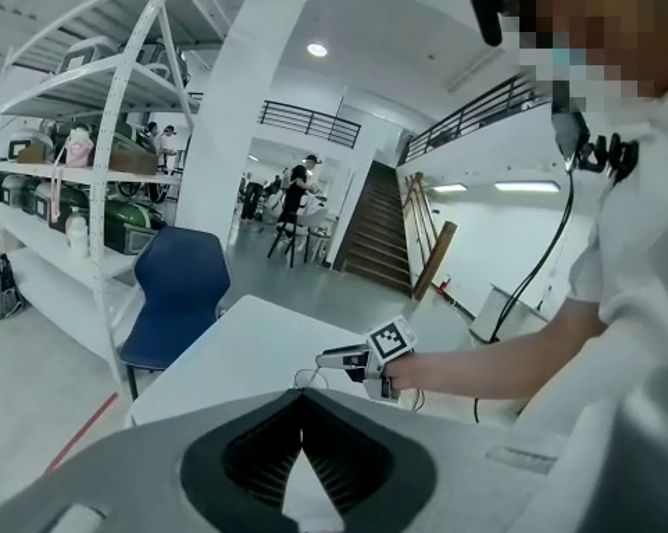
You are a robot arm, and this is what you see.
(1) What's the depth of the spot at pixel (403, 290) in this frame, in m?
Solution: 3.33 m
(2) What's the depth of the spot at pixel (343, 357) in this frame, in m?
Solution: 0.40 m
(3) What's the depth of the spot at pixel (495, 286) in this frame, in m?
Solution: 2.70 m
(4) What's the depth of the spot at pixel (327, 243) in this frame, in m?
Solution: 3.30 m
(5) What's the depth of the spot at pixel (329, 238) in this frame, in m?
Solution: 3.28 m
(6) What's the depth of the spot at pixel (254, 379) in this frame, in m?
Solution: 0.46 m
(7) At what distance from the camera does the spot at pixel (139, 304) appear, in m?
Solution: 0.78 m
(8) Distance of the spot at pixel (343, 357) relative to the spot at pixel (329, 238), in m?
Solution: 2.94 m
